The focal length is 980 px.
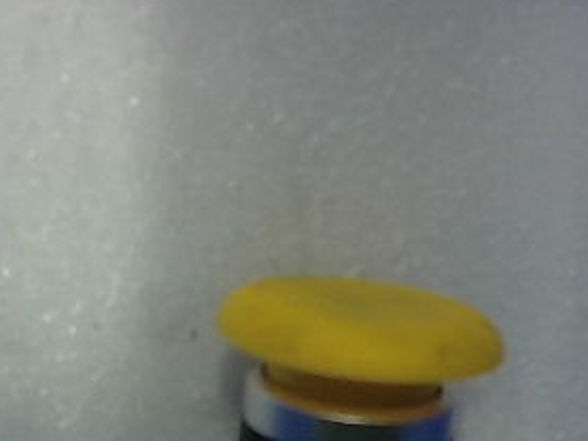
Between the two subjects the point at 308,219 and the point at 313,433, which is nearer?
the point at 313,433

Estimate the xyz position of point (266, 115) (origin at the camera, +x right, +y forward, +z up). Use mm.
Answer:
(-4, 151, 16)

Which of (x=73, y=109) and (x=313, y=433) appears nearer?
(x=313, y=433)

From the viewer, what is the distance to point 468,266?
16.0 centimetres

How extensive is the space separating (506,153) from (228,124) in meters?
0.04

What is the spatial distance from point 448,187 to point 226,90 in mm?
38

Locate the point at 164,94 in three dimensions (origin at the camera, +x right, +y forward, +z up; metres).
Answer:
(-0.019, 0.147, 0.018)

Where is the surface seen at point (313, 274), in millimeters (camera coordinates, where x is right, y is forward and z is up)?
(3, 154, -8)

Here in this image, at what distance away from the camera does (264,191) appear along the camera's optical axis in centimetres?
15.1

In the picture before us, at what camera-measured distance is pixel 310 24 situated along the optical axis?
0.15 m

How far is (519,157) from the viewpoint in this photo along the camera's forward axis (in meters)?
0.16

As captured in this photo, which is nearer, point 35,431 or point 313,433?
point 313,433

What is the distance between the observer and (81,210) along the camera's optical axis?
0.14m

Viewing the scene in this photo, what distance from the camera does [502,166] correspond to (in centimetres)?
16.0

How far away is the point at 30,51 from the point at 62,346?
43mm

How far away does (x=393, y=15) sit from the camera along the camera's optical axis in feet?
0.51

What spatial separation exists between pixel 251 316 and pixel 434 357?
0.03 meters

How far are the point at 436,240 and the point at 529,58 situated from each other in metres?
0.03

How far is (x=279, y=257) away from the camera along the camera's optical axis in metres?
0.15

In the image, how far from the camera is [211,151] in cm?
14.9
